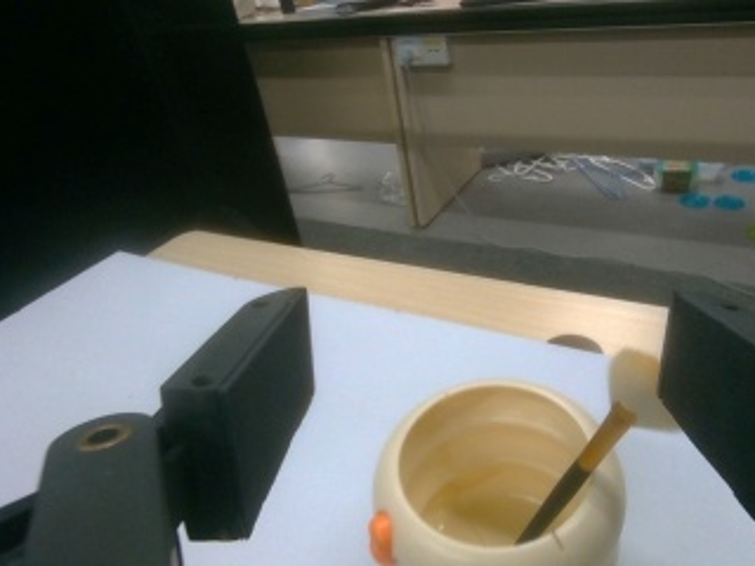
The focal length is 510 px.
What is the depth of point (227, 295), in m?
0.509
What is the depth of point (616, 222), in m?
1.839
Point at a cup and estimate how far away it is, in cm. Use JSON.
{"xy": [482, 449], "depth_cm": 26.1}
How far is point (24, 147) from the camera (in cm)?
113.4
